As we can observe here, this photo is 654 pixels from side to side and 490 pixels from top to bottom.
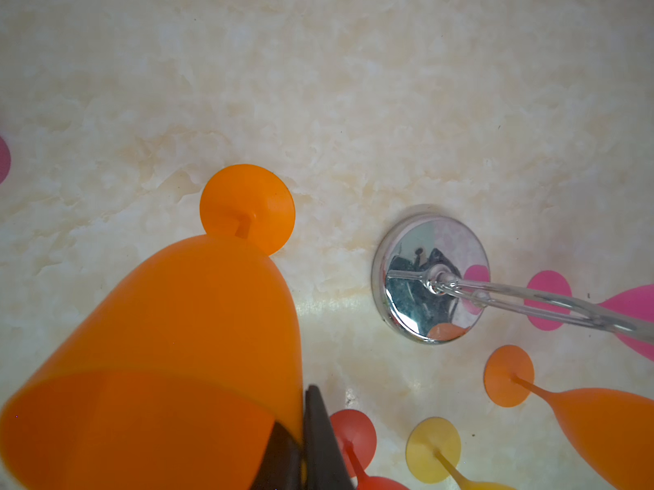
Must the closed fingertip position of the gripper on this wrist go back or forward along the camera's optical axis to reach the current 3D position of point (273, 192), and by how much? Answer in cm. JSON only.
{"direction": "forward", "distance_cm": 11.1}

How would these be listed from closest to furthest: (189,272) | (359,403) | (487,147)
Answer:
(189,272) → (359,403) → (487,147)

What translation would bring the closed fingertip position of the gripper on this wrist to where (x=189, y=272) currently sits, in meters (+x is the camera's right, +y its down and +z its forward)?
(-0.034, -0.043, -0.009)

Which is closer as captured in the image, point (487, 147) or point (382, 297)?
point (382, 297)

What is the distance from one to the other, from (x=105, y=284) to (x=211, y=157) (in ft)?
0.54

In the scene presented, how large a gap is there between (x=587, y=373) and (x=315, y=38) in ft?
1.80

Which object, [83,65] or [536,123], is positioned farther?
[536,123]

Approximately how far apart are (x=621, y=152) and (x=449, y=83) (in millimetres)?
279

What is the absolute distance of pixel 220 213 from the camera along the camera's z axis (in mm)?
204

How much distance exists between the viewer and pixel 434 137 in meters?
0.36

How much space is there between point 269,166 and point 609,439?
1.284 feet

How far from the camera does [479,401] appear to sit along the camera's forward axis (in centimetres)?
37.3

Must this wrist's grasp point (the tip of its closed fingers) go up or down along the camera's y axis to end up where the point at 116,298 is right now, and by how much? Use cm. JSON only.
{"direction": "up", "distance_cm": 3.6}

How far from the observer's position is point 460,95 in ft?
1.21

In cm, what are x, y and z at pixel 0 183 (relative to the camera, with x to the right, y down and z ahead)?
(-31.6, -5.6, 23.4)

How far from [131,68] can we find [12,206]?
17.4 centimetres

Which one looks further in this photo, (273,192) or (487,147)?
(487,147)

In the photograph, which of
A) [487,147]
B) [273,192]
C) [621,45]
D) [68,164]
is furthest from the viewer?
[621,45]

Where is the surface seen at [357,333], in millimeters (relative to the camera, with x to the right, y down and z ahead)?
(34, 98, 330)

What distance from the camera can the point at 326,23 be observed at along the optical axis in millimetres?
321

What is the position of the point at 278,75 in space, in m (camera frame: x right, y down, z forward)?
(-0.056, -0.180, 0.307)

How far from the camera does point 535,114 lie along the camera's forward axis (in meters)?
0.40

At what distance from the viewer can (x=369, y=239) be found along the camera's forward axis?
334mm

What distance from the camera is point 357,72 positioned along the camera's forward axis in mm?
331

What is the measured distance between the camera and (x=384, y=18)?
0.34 meters

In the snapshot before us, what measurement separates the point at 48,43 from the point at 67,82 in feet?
0.13

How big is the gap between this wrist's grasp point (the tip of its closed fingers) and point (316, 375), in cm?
24.0
